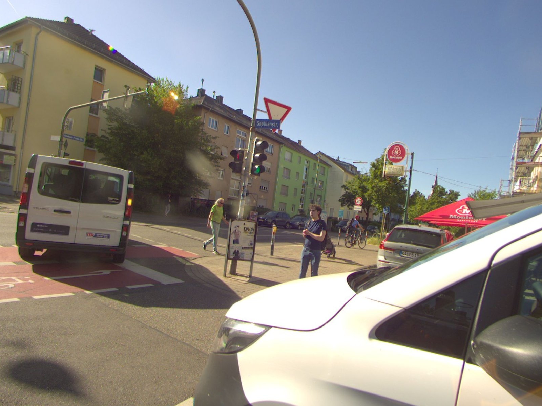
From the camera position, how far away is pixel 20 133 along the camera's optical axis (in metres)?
24.6

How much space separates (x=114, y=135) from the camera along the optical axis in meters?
25.7

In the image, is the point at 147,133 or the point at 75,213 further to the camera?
the point at 147,133

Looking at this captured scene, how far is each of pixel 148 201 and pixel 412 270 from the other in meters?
25.5

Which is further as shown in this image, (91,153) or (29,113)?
(91,153)

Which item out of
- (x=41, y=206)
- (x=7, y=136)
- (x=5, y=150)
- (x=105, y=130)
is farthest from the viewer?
(x=105, y=130)

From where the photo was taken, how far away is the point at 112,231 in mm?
6448

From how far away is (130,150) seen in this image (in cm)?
2501

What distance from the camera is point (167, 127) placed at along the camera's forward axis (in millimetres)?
24684

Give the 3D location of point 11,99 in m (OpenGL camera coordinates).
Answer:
(-18.46, 6.99, -24.31)

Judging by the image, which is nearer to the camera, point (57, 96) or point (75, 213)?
point (75, 213)

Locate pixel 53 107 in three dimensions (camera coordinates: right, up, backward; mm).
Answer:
(-16742, 7009, -26147)

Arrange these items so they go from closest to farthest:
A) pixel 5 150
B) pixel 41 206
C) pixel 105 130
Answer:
pixel 41 206, pixel 5 150, pixel 105 130

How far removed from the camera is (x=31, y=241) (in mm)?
5895

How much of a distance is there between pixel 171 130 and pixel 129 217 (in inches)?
810

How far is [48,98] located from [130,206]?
25.0m

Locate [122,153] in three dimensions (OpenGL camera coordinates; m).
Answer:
(-11.12, 3.49, -25.22)

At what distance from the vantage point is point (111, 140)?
2413 cm

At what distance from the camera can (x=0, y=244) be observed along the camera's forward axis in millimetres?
7383

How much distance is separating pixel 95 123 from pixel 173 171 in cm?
939

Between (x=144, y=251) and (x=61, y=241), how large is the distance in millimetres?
3214

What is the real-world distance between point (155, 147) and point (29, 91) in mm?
9262

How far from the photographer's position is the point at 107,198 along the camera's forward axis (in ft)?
21.1
